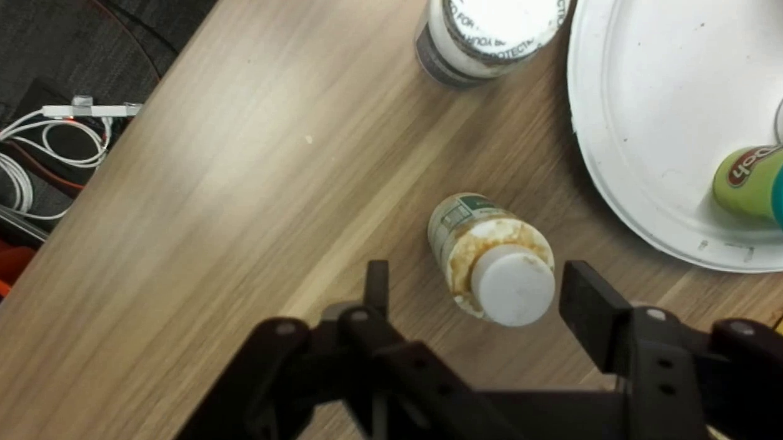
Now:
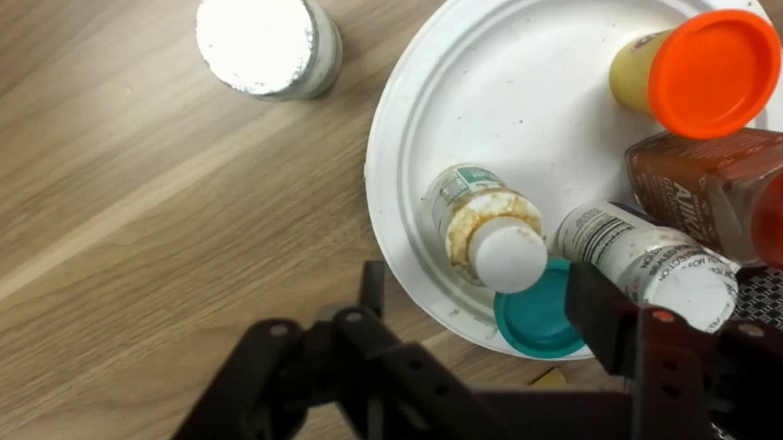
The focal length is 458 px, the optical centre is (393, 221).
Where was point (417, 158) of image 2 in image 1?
[612, 101]
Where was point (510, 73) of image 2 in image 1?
out of view
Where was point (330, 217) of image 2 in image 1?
[534, 196]
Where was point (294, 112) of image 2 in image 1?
[472, 103]
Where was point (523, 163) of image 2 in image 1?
[718, 68]
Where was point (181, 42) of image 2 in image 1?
[347, 74]
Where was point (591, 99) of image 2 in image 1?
out of view
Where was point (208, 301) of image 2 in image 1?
[435, 327]
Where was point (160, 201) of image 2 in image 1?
[365, 239]
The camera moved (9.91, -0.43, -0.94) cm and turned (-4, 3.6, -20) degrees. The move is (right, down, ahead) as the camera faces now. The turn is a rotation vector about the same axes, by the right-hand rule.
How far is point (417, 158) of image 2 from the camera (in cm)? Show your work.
Same point in image 1: (612, 101)
Lens distortion: small
Without the rotation = (612, 101) rotated by (4, -3.6, 20) degrees = (614, 148)
Parallax in x = 614 - 417 = 197 px
Pixels from centre = 614 - 393 = 221 px
Depth = (focal length * move right - pixels from centre * move ahead) / parallax = (458 * 9.91 - 221 * (-0.94)) / 197 = (4538.78 - (-207.74)) / 197 = 4746.52 / 197 = 24.1 cm
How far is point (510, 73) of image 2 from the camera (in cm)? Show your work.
Same point in image 1: out of view, so can't triangulate
Estimated depth ~ 23.4 cm
